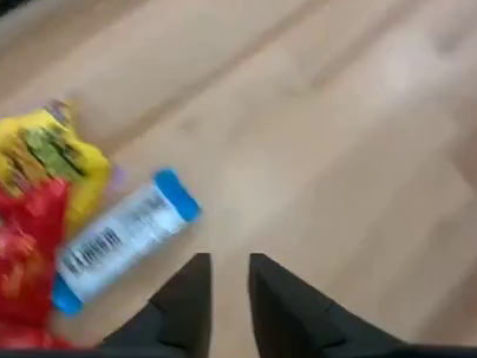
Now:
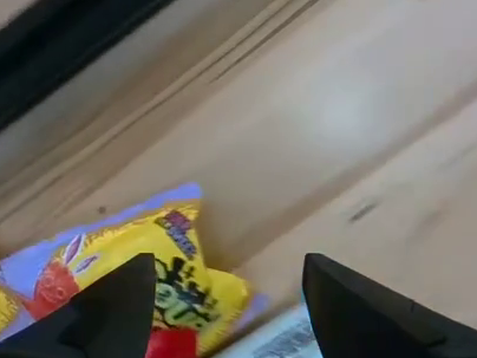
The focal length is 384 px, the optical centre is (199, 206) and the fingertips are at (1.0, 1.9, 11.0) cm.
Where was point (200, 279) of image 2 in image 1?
[73, 142]
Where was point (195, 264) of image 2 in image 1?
[69, 131]
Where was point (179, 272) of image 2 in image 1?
[58, 136]
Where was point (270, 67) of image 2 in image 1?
[118, 32]
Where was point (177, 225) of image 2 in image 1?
[57, 110]
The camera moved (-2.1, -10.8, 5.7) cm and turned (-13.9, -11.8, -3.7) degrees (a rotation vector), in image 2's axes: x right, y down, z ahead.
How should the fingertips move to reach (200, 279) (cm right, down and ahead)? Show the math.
In image 1: (73, 142)
Lens distortion: small
Corrected for the turn = (73, 142) rotated by (13.9, 11.8, 3.7) degrees = (158, 39)
Shift in y = 39 − 279 = -240 px
Pixels from centre = 39 − 206 = -167 px
Depth = (focal length × move down − pixels from centre × move ahead) ÷ shift = (384 × (-10.8) − (-167) × 5.7) ÷ (-240) = (-4147.2 − (-951.9)) ÷ (-240) = -3195.3 ÷ (-240) = 13.3 cm
Right of the camera = (x − centre x) × depth ÷ focal length = (200 − 199) × 13.3 ÷ 384 = 0.0 cm
Down from the camera = (y − centre y) × depth ÷ focal length = (279 − 206) × 13.3 ÷ 384 = 2.5 cm
Offset = (right, down, depth) − fingertips = (0.0, 2.5, 13.3) − (1.0, 1.9, 11.0) = (-1.0, 0.6, 2.3) cm
Between the fingers? no
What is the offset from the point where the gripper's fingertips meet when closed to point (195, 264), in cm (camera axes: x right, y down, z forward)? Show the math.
In image 1: (69, 131)
Lens distortion: small
Corrected for the turn = (69, 131) rotated by (13.9, 11.8, 3.7) degrees = (154, 27)
Shift in y = 27 − 264 = -237 px
Pixels from centre = 27 − 206 = -179 px
Depth = (focal length × move down − pixels from centre × move ahead) ÷ shift = (384 × (-10.8) − (-179) × 5.7) ÷ (-237) = (-4147.2 − (-1020.3)) ÷ (-237) = -3126.9 ÷ (-237) = 13.2 cm
Right of the camera = (x − centre x) × depth ÷ focal length = (195 − 199) × 13.2 ÷ 384 = -0.1 cm
Down from the camera = (y − centre y) × depth ÷ focal length = (264 − 206) × 13.2 ÷ 384 = 2.0 cm
Offset = (right, down, depth) − fingertips = (-0.1, 2.0, 13.2) − (1.0, 1.9, 11.0) = (-1.1, 0.1, 2.2) cm
Between the fingers? no
